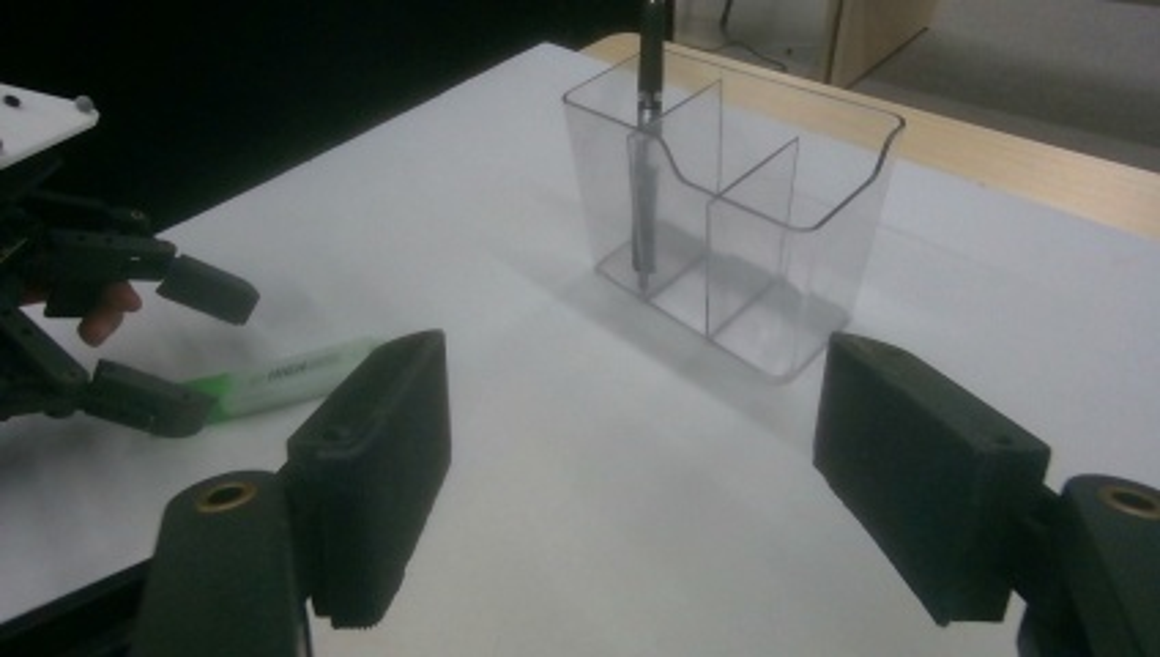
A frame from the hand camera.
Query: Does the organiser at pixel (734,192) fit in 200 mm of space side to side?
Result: Yes.
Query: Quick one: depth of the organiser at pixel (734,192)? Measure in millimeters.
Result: 236 mm.
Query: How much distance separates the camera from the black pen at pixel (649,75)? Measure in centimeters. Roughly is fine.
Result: 28 cm.
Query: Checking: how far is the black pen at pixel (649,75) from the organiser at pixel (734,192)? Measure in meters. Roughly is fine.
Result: 0.08 m.
